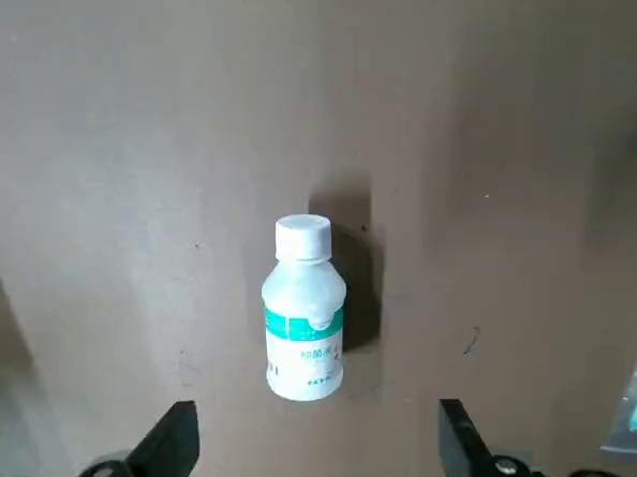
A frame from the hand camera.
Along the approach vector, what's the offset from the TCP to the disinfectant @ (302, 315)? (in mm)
63 mm.
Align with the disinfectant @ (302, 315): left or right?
Left.
